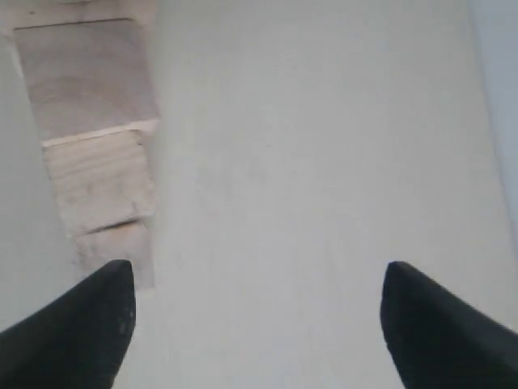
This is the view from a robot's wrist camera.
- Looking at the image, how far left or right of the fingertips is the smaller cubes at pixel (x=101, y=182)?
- 0.084 m left
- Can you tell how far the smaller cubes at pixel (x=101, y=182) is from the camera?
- approximately 0.221 m
